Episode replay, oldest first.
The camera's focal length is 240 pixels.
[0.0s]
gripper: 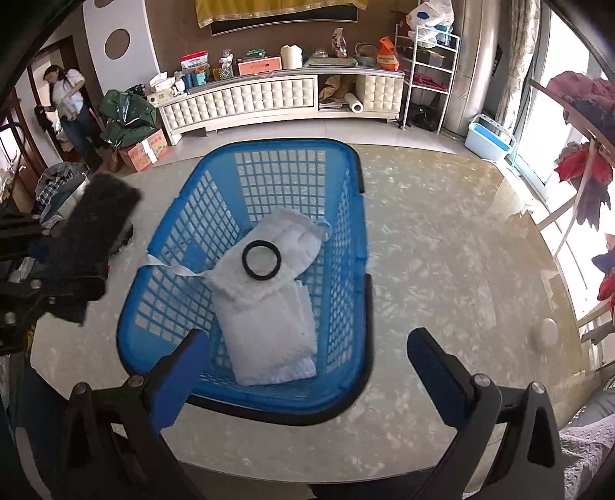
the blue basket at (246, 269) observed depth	23.7 centimetres.
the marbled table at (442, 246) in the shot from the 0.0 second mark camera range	31.0 centimetres.
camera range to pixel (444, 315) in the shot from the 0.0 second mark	25.5 centimetres.
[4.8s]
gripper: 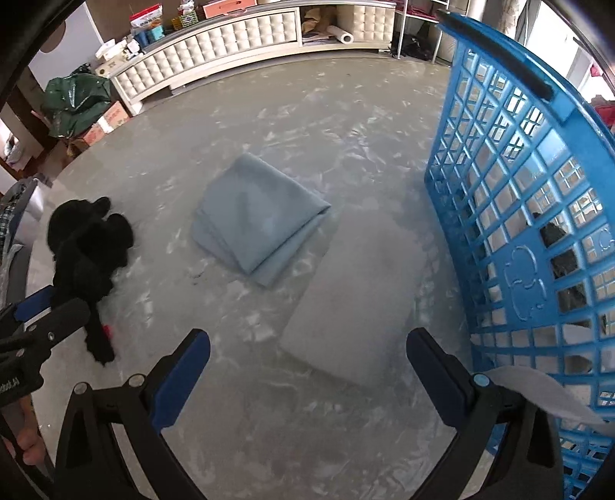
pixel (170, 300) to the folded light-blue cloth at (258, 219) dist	8.7 centimetres.
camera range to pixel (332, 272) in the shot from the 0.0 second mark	27.8 centimetres.
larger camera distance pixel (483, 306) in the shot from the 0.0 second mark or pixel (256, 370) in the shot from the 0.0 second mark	Pixel (483, 306) in the shot from the 0.0 second mark.
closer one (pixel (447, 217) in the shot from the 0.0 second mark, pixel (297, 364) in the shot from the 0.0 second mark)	Pixel (297, 364) in the shot from the 0.0 second mark.
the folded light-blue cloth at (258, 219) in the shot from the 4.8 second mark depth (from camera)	15.8 centimetres.
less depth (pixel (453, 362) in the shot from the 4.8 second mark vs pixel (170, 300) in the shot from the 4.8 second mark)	Pixel (453, 362) in the shot from the 4.8 second mark.
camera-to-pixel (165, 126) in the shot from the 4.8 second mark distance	22.1 centimetres.
